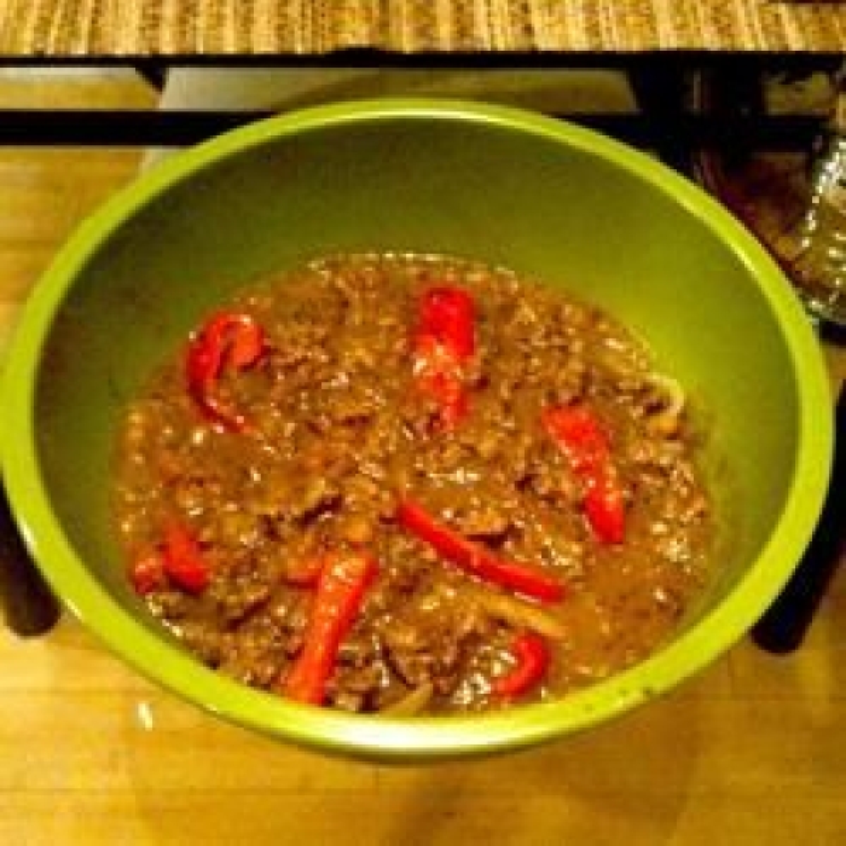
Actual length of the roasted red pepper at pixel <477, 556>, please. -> I'd guess 6.2 cm.
